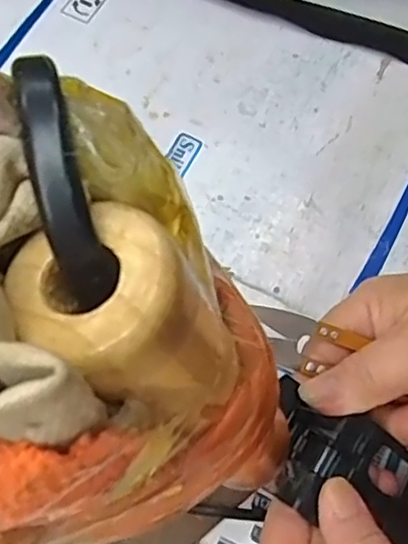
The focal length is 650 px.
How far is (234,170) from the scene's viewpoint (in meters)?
0.366

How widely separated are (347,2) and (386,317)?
8.93 inches

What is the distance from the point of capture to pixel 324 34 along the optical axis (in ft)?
1.283

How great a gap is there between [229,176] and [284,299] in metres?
0.077

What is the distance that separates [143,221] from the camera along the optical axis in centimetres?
7.1

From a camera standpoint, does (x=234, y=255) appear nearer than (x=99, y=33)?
Yes

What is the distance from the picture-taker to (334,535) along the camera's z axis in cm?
24.4

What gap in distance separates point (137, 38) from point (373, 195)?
0.570 feet

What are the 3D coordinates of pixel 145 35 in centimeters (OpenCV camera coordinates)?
(-3.6, -14.7, 39.5)

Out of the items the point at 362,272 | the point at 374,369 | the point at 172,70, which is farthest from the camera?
the point at 172,70

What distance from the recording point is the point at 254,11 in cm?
39.7

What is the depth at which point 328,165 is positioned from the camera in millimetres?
363

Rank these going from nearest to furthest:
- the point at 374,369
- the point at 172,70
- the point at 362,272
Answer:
the point at 374,369, the point at 362,272, the point at 172,70

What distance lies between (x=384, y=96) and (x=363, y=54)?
0.103 feet

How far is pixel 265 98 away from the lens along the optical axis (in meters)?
0.380

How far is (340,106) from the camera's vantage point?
1.228ft

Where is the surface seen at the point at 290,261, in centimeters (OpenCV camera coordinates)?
(4.7, -0.6, 34.9)

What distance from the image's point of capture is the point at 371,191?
0.358 meters

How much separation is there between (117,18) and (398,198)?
8.09 inches

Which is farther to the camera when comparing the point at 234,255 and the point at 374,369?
the point at 234,255

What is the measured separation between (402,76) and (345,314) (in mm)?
176

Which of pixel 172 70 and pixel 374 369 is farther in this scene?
pixel 172 70

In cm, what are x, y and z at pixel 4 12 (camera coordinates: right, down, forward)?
(-12.6, -16.6, 41.4)
